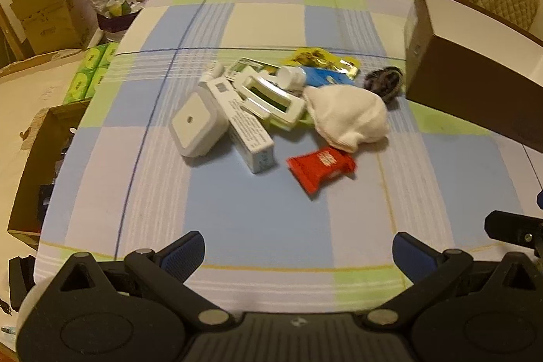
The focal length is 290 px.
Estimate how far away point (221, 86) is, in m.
0.33
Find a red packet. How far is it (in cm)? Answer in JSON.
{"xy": [321, 170], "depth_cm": 30.0}
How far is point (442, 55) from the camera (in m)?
0.33
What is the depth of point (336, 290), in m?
0.25
